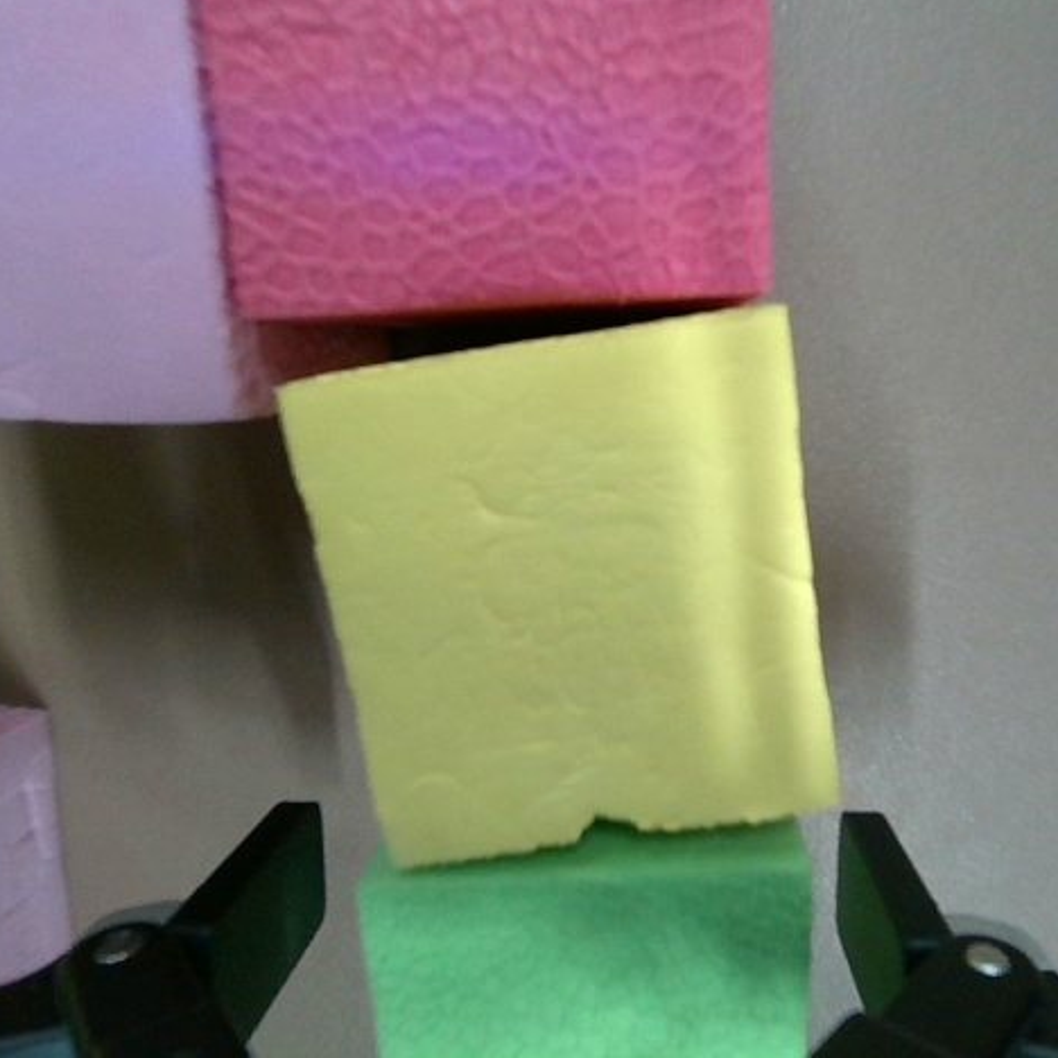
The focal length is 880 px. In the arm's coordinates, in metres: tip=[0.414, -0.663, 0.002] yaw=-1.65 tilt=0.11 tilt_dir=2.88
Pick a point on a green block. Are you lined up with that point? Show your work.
Green block: at (627, 943)
Where the gripper would land: (587, 826)
Error right in the image: about 0.011 m
Error up in the image: about 0.019 m, ignoring height (the point only appears below the landing spot because of the viewpoint)
Image right, in the arm's axes = (cos(yaw), sin(yaw)) = (cos(-1.65), sin(-1.65)) = (-0.079, -0.997)
Image up, in the arm's axes = (-sin(yaw), cos(yaw)) = (0.997, -0.079)
Move = error right * image right + error up * image up = 0.011 * (-0.079, -0.997) + 0.019 * (0.997, -0.079) = (0.018, -0.012) m
Goal = tip + move = (0.414, -0.663) + (0.018, -0.012) = (0.432, -0.675) m
Distance to move = sqrt(0.018^2 + (-0.012)^2) = 0.022 m
Lined up (within 0.02 m)? 0.022 >= 0.02, so no
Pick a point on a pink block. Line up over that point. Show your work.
Pink block: at (441, 141)
Where the gripper would land: (587, 826)
Error right in the image: about -0.007 m
Error up in the image: about 0.116 m
Image right, in the arm's axes = (cos(yaw), sin(yaw)) = (cos(-1.65), sin(-1.65)) = (-0.079, -0.997)
Image up, in the arm's axes = (-sin(yaw), cos(yaw)) = (0.997, -0.079)
Move = error right * image right + error up * image up = -0.007 * (-0.079, -0.997) + 0.116 * (0.997, -0.079) = (0.116, -0.002) m
Goal = tip + move = (0.414, -0.663) + (0.116, -0.002) = (0.530, -0.665) m
Distance to move = sqrt(0.116^2 + (-0.002)^2) = 0.116 m
Already lined up (within 0.02 m)? 0.116 >= 0.02, so no
